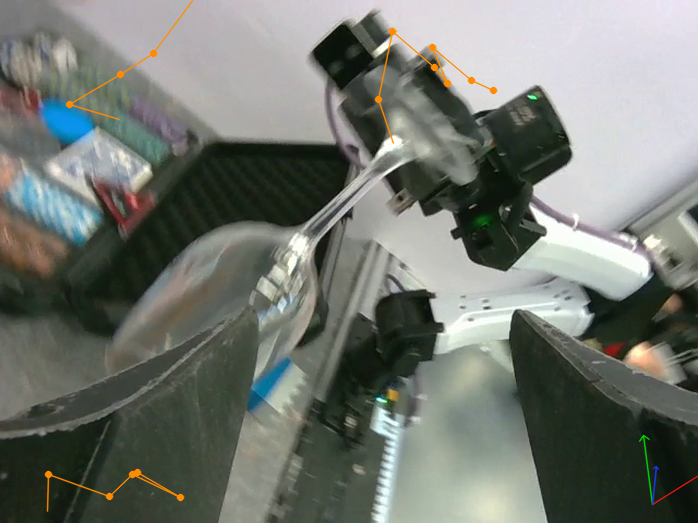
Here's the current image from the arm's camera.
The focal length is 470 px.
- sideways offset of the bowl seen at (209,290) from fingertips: Left by 3.1 inches.
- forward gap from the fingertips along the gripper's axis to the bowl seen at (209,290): 1.7 inches.
